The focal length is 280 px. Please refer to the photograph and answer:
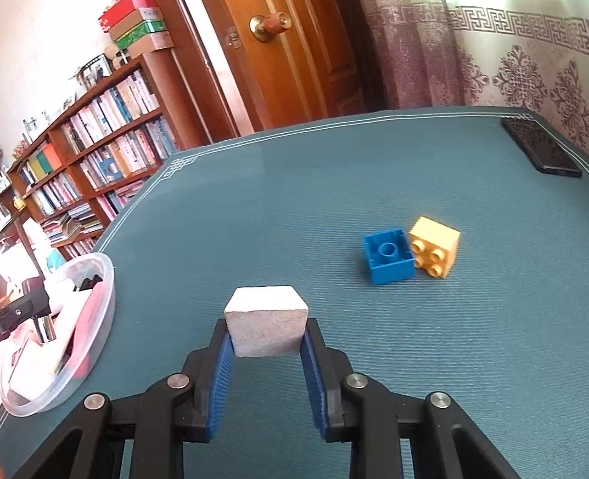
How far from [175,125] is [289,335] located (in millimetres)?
1174

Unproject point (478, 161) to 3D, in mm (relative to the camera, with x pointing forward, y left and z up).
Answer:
(270, -218, 93)

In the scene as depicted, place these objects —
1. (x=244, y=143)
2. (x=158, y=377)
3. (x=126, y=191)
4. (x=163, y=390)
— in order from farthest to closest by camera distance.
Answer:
(x=126, y=191)
(x=244, y=143)
(x=158, y=377)
(x=163, y=390)

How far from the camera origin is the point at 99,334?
195 millimetres

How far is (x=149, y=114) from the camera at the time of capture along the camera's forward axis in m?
1.013

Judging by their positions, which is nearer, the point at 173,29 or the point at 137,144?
the point at 173,29

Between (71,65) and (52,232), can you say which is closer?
(71,65)

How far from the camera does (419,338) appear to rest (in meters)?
0.154

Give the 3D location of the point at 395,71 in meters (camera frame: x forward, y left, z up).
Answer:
(0.547, -0.246, 0.392)

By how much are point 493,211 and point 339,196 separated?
157 millimetres

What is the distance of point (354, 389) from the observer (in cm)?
7.2

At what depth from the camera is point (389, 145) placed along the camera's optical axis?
1.126 ft

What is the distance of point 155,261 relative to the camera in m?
0.292

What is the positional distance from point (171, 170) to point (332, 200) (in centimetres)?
38.6

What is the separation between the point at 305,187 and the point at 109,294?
9.22 inches

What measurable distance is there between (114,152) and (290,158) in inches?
50.08

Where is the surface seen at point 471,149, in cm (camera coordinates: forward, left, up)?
(29.1, -22.5, 11.4)

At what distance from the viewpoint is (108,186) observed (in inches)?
51.62

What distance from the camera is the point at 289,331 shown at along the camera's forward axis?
0.103m

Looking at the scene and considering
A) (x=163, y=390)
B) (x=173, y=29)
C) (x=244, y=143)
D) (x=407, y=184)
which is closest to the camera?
(x=163, y=390)

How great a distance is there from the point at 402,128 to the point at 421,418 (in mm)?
397

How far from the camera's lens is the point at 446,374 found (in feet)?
0.430

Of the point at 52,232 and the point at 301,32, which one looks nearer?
the point at 301,32
